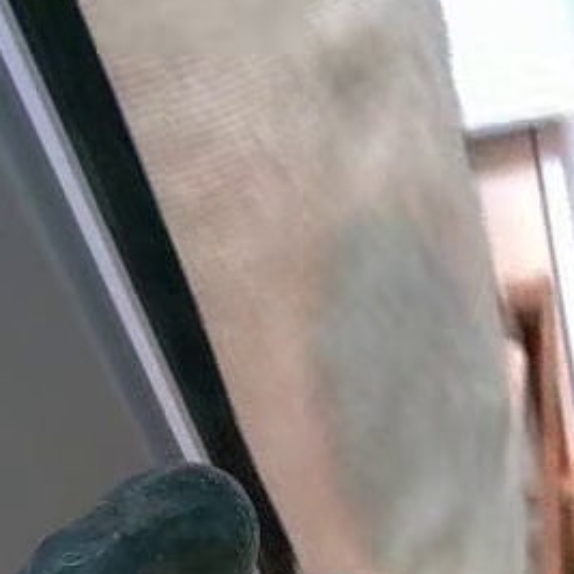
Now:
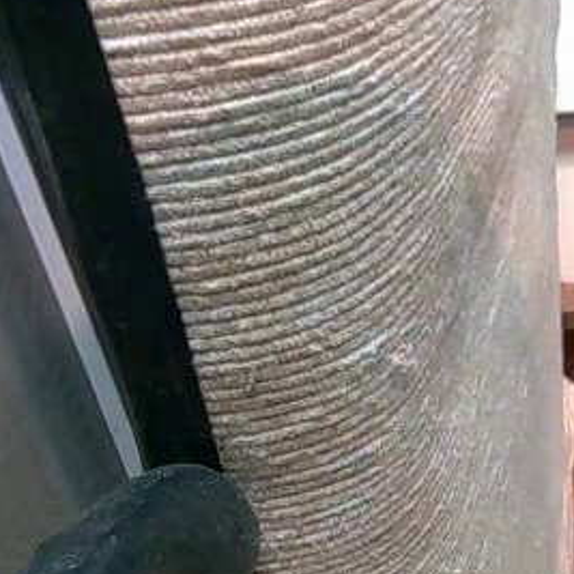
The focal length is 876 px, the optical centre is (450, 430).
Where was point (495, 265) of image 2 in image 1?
[375, 128]
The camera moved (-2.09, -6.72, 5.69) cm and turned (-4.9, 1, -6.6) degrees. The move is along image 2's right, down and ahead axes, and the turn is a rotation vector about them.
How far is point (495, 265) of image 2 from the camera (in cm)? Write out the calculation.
Same point in image 1: (375, 128)
Lens distortion: small
Without the rotation = (375, 128) rotated by (4.9, -1, 6.6) degrees = (398, 33)
Shift in y = 33 - 265 = -232 px
Pixels from centre = 33 - 430 = -397 px
Depth = (focal length * move down - pixels from centre * move ahead) / shift = (876 * (-6.72) - (-397) * 5.69) / (-232) = (-5886.72 - (-2258.93)) / (-232) = -3627.79 / (-232) = 15.6 cm
